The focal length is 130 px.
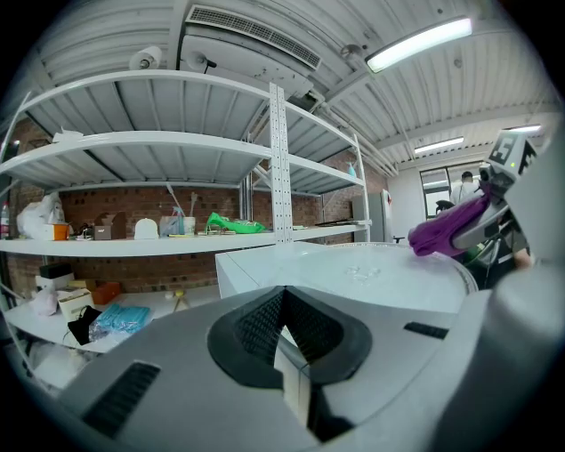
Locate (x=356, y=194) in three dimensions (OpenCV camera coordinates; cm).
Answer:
(149.5, -63.6, 248.1)

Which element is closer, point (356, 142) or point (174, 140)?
point (174, 140)

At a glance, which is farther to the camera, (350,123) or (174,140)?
(350,123)

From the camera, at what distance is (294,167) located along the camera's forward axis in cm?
85.2

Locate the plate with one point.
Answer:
(390,276)

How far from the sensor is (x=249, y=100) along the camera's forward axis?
657 mm

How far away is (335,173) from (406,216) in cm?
482.3

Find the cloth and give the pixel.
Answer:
(447, 229)

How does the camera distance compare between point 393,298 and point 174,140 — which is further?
point 174,140

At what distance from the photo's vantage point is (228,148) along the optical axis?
50.4 cm

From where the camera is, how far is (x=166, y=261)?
86.7 centimetres

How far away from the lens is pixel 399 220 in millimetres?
3928

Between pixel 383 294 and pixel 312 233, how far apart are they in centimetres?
67.2

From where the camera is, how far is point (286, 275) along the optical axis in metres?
0.18

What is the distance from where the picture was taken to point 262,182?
3.789ft

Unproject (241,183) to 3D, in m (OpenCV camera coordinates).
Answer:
(-0.358, -0.369, 1.116)

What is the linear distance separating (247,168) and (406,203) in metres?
5.40

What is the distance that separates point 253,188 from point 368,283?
1.22 meters

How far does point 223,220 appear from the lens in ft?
1.92
